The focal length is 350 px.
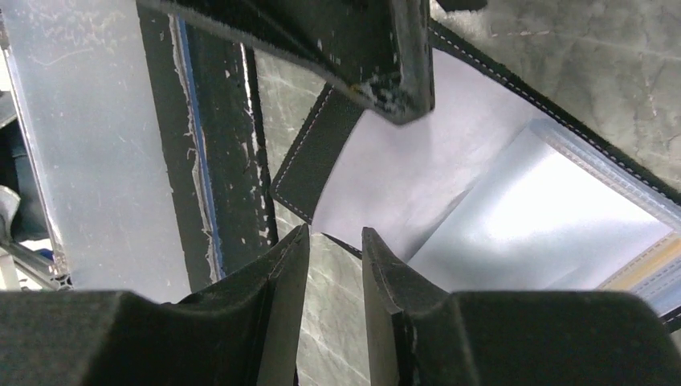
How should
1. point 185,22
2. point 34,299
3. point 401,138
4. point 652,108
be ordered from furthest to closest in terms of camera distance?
point 185,22 > point 401,138 > point 652,108 > point 34,299

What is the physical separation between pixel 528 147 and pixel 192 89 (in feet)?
0.748

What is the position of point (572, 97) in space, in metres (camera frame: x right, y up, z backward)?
(0.082, 0.034, -0.126)

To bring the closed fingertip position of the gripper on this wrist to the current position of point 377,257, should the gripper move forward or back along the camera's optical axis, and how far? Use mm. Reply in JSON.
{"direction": "back", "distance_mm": 44}

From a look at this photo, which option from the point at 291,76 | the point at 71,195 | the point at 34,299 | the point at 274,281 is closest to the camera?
the point at 34,299

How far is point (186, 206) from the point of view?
0.949 ft

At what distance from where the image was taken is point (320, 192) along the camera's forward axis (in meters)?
0.176

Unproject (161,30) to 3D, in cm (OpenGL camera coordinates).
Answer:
(-14.0, 12.1, -26.0)

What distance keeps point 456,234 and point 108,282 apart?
1.586ft

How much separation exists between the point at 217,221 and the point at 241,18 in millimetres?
224

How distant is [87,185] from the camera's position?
424 mm

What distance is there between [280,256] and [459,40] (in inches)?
4.43

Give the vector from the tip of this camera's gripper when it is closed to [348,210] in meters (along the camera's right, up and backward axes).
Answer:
(0.006, 0.010, -0.019)

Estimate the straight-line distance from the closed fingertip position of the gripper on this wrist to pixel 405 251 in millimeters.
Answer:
39

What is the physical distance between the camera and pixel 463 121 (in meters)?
0.142

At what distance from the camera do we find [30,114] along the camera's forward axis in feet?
1.654

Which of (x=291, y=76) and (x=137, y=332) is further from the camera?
(x=291, y=76)

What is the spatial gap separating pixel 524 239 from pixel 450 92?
6.5cm

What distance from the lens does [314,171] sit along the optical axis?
17.5cm

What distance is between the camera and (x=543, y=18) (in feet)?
0.413

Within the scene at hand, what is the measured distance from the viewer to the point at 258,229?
0.811 ft

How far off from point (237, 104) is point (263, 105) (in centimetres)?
2.4

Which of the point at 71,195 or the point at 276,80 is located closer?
the point at 276,80

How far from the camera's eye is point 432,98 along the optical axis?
0.081 meters

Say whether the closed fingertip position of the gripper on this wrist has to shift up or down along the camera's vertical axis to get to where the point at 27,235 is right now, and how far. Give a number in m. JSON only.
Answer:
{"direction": "down", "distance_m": 0.081}

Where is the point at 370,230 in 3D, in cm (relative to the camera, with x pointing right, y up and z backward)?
(0.9, -1.5, -13.7)

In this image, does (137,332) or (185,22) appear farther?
(185,22)
